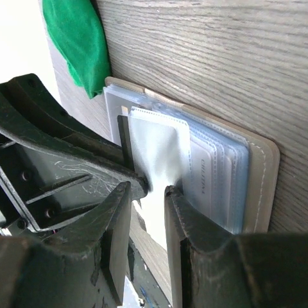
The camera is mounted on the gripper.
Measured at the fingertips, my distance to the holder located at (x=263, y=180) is 0.064 metres.
